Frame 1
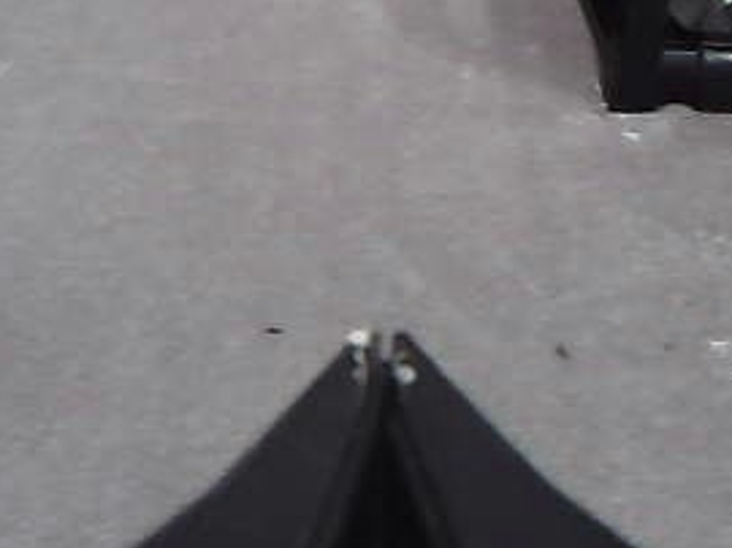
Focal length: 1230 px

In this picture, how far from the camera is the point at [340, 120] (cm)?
39 centimeters
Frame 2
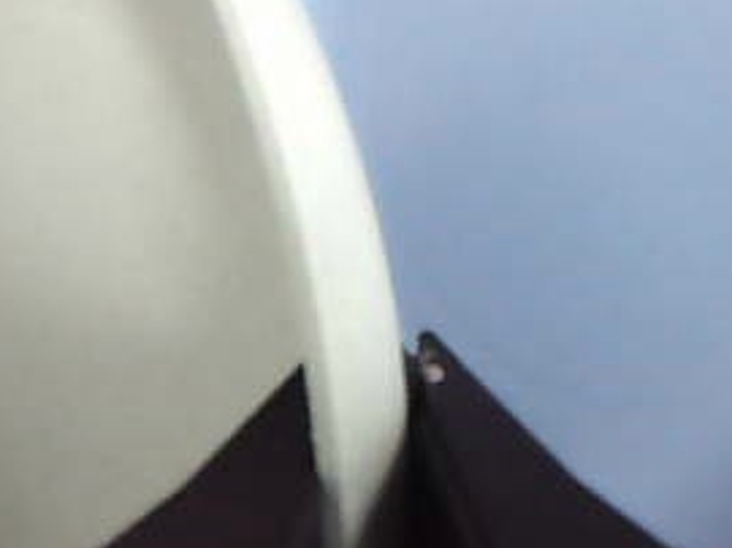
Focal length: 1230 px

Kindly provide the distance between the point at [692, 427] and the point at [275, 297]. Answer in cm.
10 centimeters
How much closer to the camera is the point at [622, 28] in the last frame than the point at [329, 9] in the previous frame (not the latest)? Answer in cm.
22 centimeters
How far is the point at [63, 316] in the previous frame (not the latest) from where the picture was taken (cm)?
31 centimeters
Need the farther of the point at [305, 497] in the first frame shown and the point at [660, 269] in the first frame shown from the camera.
the point at [660, 269] in the first frame shown
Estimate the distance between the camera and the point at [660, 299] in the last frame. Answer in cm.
22 centimeters
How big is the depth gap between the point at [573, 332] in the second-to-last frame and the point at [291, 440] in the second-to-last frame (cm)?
21 centimeters
